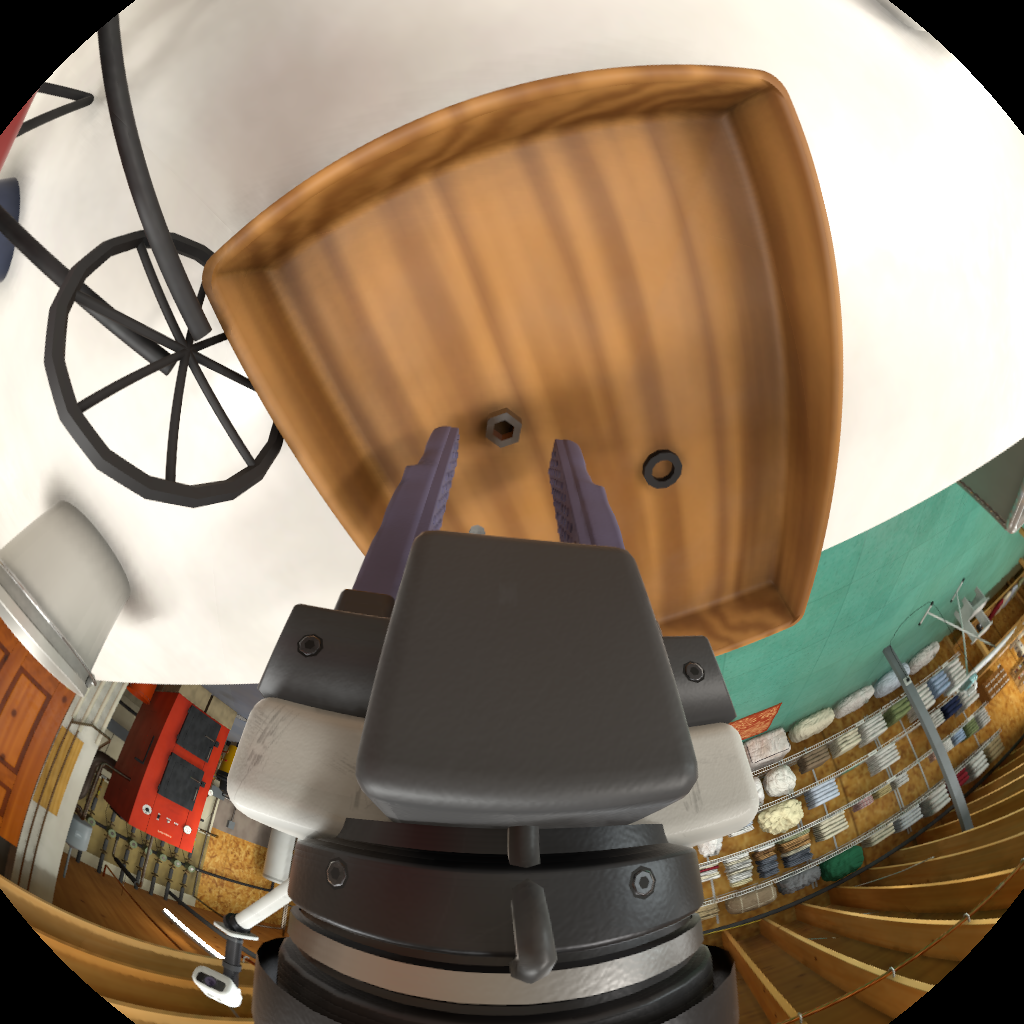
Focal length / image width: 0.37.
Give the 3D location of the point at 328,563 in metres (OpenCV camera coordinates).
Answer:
(-0.127, 0.036, 0.242)

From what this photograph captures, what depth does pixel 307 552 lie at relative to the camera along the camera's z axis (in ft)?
0.78

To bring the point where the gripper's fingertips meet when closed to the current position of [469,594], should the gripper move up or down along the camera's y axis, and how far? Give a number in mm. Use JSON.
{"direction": "down", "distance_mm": 36}

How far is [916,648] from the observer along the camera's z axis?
2563mm

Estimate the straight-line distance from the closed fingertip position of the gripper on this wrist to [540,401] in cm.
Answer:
3.0

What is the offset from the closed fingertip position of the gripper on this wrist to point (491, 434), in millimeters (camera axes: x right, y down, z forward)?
(-6, -9, 8)

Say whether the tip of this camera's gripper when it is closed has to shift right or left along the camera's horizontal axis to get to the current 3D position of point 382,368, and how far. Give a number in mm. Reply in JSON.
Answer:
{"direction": "left", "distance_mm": 57}

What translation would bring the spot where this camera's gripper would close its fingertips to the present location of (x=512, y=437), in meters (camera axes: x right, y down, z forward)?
(0.003, -0.007, 0.009)

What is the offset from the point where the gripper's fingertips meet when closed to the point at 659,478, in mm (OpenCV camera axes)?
(82, 9, 29)

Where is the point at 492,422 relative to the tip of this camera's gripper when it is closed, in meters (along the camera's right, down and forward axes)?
(-0.006, -0.013, 0.005)

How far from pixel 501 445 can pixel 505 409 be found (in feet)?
0.06

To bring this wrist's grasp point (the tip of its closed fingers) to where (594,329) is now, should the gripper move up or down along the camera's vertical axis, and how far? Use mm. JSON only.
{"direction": "up", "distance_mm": 53}

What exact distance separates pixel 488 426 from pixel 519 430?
0.01 meters

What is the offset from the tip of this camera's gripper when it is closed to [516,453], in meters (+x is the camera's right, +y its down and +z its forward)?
(0.005, -0.002, 0.022)

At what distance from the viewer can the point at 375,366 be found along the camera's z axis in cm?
16.1

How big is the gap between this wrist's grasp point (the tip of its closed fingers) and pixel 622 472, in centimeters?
6.7

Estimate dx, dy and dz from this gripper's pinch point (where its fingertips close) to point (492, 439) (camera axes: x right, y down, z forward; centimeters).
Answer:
(-0.6, -0.6, 0.9)

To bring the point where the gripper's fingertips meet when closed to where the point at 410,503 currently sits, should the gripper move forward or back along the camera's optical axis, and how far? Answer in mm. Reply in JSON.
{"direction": "back", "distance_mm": 58}

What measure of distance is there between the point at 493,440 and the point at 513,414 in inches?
0.60

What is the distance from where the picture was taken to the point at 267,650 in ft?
1.03
